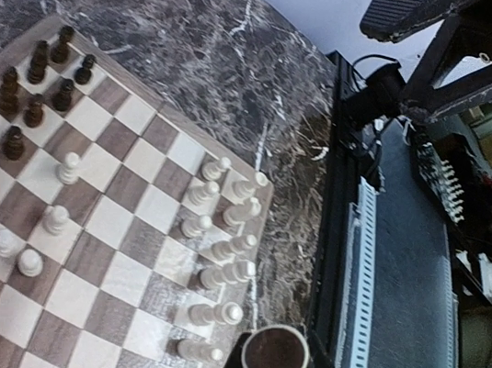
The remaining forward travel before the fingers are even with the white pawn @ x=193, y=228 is 13.5 cm.
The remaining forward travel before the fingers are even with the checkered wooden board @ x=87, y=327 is 4.6 cm.
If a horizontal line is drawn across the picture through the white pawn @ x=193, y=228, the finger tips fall below it.
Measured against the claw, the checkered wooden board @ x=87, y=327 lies left.
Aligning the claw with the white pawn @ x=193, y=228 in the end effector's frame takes 6.2 cm to the left and 4.4 cm down.
